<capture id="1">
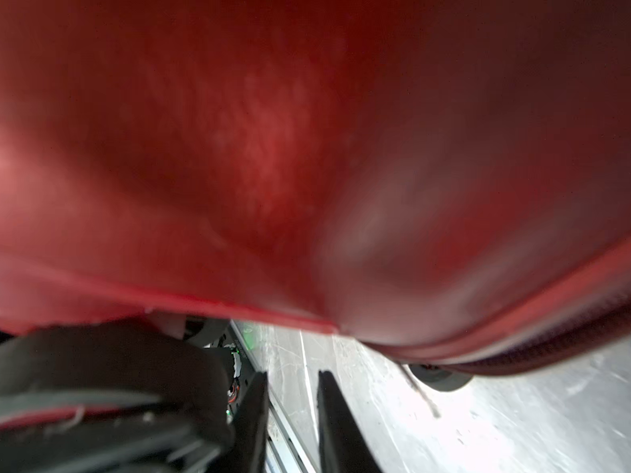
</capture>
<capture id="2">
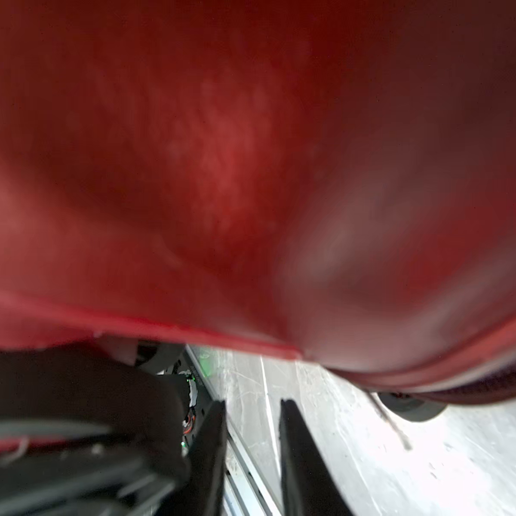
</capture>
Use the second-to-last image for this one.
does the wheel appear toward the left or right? right
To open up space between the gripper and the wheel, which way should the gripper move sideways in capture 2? left
